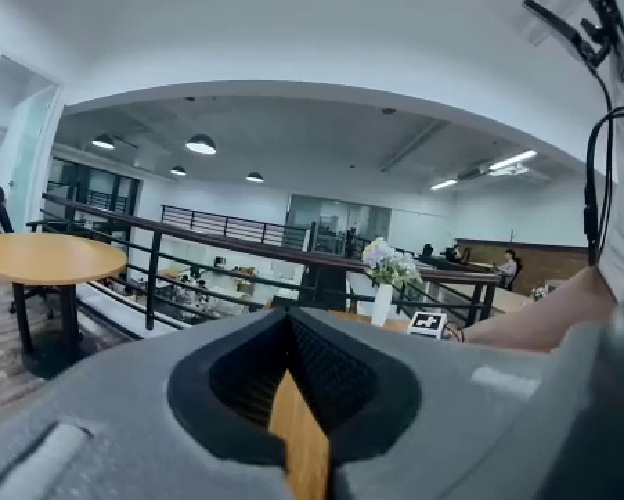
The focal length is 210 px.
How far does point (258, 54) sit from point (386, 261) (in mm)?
1700

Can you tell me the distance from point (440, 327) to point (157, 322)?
206.3 cm

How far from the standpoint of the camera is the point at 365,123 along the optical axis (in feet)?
13.154

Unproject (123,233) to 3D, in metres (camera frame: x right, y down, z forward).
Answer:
(-6.904, -0.305, 6.003)

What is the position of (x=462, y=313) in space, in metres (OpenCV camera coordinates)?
(1.386, 0.632, 1.760)

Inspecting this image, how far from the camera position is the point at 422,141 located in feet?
13.254

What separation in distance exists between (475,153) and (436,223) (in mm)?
2610

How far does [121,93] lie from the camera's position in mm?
1170

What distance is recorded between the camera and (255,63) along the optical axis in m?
1.135

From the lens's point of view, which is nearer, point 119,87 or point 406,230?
point 119,87

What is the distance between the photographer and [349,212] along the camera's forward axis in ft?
22.687

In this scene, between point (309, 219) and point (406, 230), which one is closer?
point (406, 230)

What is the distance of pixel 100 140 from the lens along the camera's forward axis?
279.5cm

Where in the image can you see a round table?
[47,259]

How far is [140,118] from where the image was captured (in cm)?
392.8

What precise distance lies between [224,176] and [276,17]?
6.020 metres

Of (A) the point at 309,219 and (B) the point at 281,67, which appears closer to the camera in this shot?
(B) the point at 281,67

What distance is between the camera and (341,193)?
20.993 ft
